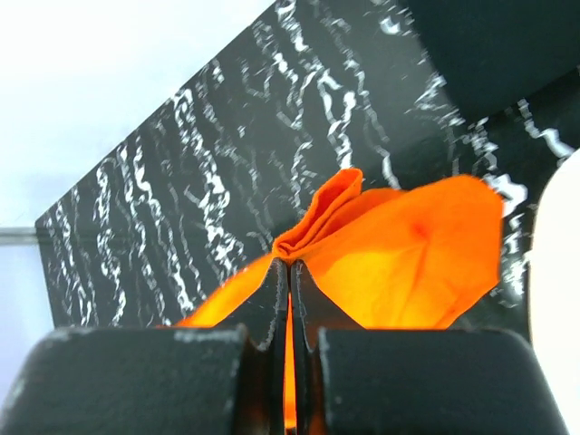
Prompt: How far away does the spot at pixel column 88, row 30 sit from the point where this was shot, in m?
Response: 0.414 m

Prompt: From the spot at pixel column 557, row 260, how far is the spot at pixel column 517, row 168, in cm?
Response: 11.1 cm

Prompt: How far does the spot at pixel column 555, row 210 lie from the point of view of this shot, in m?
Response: 0.243 m

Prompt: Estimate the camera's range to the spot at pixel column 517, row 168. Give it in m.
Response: 0.324 m

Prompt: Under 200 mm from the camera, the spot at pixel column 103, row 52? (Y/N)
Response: N

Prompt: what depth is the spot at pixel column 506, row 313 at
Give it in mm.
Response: 325 mm

